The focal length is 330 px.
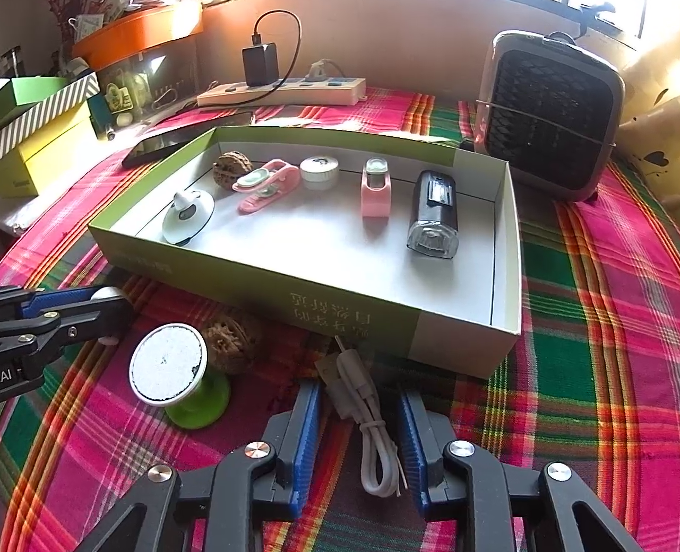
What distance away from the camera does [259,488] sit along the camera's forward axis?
64 millimetres

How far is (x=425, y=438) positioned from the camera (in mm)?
79

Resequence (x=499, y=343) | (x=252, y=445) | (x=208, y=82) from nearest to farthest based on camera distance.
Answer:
(x=252, y=445), (x=499, y=343), (x=208, y=82)

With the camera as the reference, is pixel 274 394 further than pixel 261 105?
No

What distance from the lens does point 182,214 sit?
0.607 feet

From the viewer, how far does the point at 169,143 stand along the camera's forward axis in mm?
310

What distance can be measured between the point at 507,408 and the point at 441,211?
0.11 metres

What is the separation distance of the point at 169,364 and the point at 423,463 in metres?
0.09

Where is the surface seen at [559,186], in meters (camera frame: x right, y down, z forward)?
(0.175, -0.077, 0.215)

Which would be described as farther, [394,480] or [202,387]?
[202,387]

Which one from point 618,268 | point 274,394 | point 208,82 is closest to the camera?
point 274,394

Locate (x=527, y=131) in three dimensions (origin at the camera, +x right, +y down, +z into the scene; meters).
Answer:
(0.143, -0.116, 0.207)

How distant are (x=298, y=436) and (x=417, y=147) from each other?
19.7cm

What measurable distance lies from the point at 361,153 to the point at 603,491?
0.825 feet

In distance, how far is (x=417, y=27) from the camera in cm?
40.2

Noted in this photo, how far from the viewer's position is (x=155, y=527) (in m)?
0.04

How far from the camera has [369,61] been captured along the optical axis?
46.8cm

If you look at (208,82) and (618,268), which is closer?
(618,268)

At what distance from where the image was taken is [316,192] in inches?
8.84

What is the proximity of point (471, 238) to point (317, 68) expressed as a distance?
36.8 cm

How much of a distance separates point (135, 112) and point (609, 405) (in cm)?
73.0

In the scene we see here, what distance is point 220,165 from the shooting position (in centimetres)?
22.3

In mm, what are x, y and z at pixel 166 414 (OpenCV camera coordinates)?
(-75, 57, 117)
